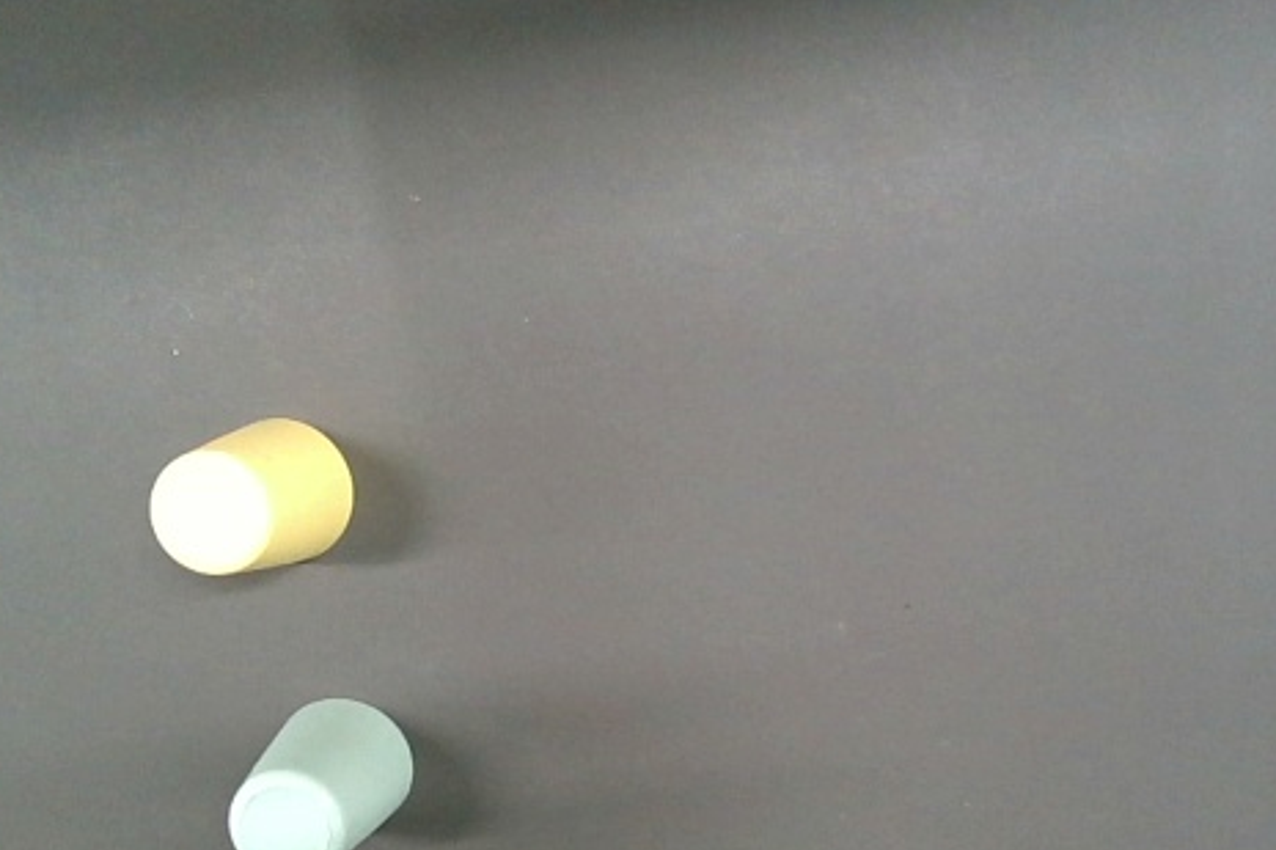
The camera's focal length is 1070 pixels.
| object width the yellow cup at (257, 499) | 6.7 cm. |
